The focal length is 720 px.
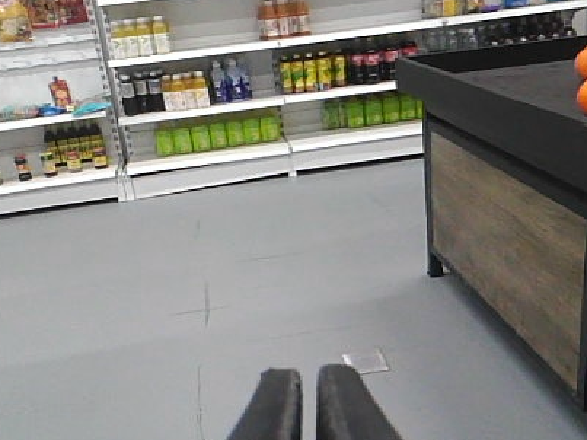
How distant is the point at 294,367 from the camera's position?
205.1 centimetres

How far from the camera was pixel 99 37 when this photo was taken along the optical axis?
4041 millimetres

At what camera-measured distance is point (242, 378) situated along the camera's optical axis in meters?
2.035

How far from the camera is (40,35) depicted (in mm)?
3995

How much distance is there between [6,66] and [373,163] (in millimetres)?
2082

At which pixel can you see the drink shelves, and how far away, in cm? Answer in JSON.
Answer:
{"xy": [217, 76], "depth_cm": 397.7}

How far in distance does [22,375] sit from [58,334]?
0.844 feet

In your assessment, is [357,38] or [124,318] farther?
[357,38]

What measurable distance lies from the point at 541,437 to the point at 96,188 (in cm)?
288.9

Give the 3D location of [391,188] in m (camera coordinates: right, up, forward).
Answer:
(0.485, 0.155, 3.600)

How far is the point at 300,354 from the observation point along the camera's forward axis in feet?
6.961

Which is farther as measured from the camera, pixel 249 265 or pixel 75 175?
pixel 75 175

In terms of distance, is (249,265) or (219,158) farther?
(219,158)

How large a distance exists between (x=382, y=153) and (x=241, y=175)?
807 mm

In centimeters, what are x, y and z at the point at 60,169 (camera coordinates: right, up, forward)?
(-127.3, 27.3, 398.4)

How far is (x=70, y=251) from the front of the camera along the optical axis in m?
3.244

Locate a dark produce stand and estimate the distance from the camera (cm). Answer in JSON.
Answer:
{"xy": [565, 204], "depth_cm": 145.3}

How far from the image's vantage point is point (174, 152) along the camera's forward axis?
4105 mm

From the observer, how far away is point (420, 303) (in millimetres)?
2349
